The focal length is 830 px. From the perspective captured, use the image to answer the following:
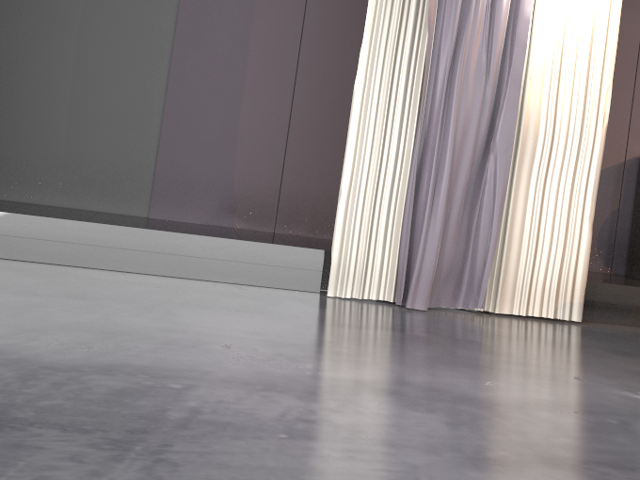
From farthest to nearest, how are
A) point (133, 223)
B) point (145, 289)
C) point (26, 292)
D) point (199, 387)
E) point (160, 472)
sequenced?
point (133, 223)
point (145, 289)
point (26, 292)
point (199, 387)
point (160, 472)

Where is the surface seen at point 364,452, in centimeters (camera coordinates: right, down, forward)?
(13, 63, 255)

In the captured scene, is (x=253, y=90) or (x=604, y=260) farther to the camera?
(x=604, y=260)

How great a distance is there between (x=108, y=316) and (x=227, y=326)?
0.57m

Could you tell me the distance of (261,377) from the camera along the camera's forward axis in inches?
129

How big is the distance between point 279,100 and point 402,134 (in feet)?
4.55

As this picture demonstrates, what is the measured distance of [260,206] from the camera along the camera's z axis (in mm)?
6743

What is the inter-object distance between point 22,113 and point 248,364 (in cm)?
383

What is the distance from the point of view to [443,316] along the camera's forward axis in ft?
18.1

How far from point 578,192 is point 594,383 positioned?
7.44ft

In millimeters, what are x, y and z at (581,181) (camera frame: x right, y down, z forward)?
(1889, -423, 5947)

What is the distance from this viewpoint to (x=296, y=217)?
680cm

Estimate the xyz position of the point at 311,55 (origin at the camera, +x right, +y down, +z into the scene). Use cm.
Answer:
(-7, -150, 669)

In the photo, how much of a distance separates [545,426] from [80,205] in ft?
14.6

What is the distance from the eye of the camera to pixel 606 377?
164 inches

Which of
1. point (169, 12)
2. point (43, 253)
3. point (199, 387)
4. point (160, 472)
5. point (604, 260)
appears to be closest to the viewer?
point (160, 472)

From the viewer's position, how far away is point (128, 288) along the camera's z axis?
498 cm

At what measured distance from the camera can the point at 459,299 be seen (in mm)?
5850

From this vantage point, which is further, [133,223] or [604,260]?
[604,260]

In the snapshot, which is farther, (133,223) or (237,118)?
(237,118)

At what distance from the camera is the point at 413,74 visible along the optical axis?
18.6 ft

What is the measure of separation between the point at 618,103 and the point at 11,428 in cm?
617

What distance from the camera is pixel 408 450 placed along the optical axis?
103 inches
